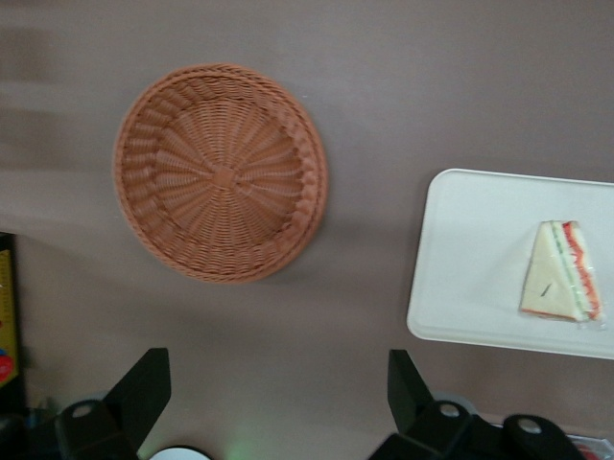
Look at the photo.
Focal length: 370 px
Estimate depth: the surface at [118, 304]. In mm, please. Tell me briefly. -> The depth of the surface at [118, 304] is 616 millimeters.
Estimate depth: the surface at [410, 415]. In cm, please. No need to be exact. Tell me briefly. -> The surface at [410, 415] sits 12 centimeters from the camera.
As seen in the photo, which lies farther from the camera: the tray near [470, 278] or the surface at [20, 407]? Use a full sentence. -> Comparing the surface at [20, 407] and the tray near [470, 278], the more distant object is the surface at [20, 407].
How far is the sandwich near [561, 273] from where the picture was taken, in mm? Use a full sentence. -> In this image, the depth of the sandwich near [561, 273] is roughly 547 millimeters.
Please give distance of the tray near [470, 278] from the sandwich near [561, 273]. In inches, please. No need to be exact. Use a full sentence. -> Measured in 3D, the distance from the tray near [470, 278] to the sandwich near [561, 273] is 5 inches.
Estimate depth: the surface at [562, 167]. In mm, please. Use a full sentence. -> The camera is separated from the surface at [562, 167] by 514 millimeters.
